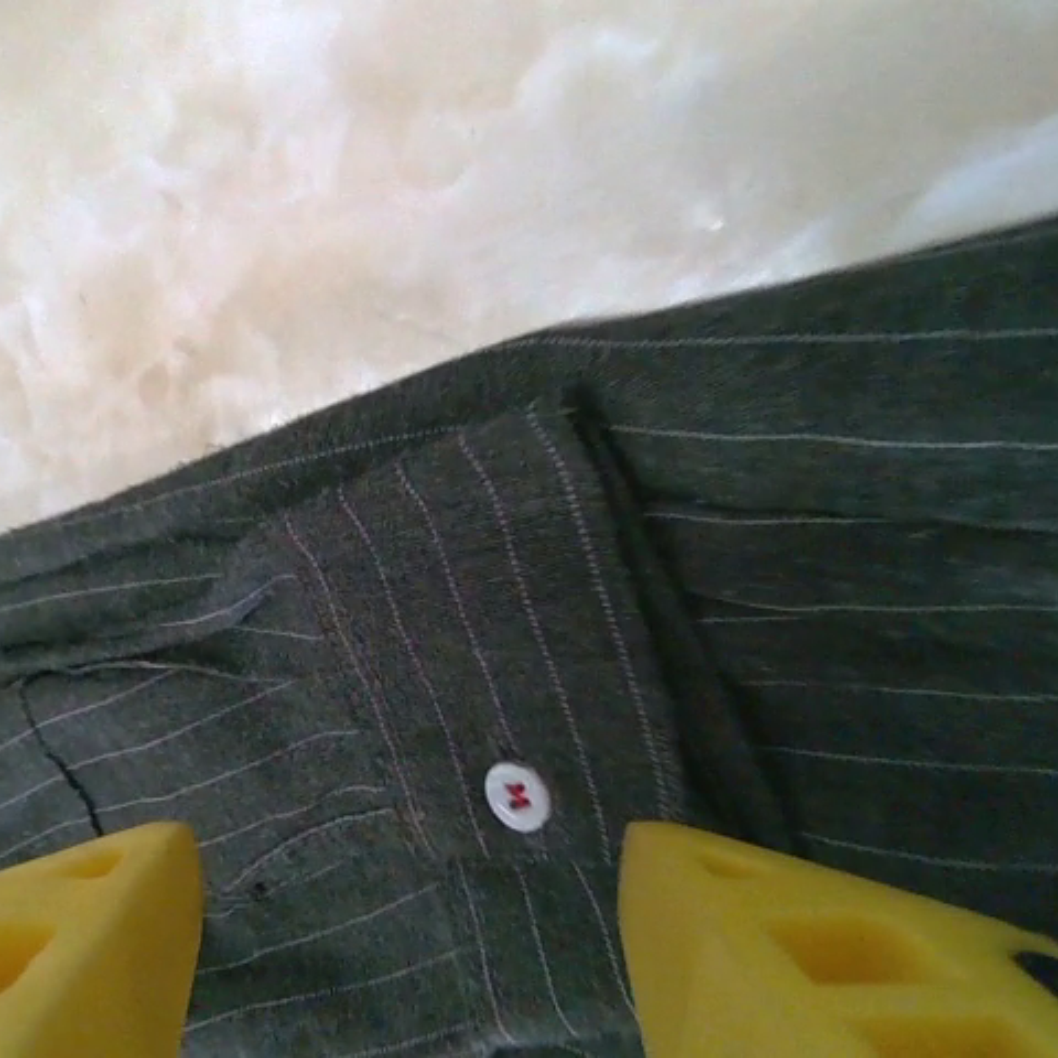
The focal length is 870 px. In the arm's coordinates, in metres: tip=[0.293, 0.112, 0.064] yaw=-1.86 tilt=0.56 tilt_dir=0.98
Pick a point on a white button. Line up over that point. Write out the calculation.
White button: at (516, 794)
Going straight down, the gripper lands at: (557, 703)
Offset right in the image ~ -0.006 m
Offset up in the image ~ -0.018 m
Image right, in the arm's axes = (cos(yaw), sin(yaw)) = (cos(-1.86), sin(-1.86)) = (-0.285, -0.958)
Image up, in the arm's axes = (-sin(yaw), cos(yaw)) = (0.958, -0.285)
Move = offset right * image right + offset up * image up = -0.006 * (-0.285, -0.958) + (-0.018) * (0.958, -0.285) = (-0.016, 0.011) m
Goal = tip + move = (0.293, 0.112) + (-0.016, 0.011) = (0.277, 0.123) m
Length of the move = sqrt((-0.016)**2 + 0.011**2) = 0.019 m
Lined up already (within 0.02 m)? 0.019 < 0.02, so yes
